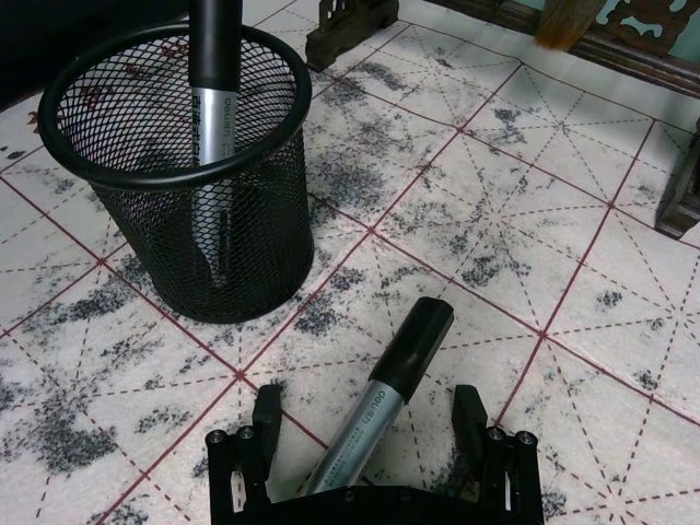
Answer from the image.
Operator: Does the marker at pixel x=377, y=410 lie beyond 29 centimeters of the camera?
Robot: No.
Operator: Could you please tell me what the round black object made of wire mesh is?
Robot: A pen holder
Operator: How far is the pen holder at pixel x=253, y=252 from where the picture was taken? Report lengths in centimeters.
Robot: 17.1 centimeters.
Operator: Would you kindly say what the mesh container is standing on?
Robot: The mesh container is standing on a white sheet with red grid lines and dark smudges.
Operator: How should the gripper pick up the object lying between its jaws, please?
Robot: Please line the jaws up on either side of its barrel and close them gently so it doesn't roll or slip.
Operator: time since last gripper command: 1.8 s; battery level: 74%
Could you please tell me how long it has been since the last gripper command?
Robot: 1.8 s
